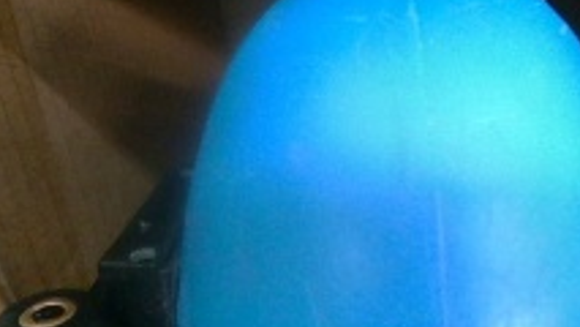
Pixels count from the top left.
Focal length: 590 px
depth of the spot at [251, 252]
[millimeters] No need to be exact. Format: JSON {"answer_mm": 69}
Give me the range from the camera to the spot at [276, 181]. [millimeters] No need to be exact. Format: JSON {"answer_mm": 69}
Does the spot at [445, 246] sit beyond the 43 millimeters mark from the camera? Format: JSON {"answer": true}
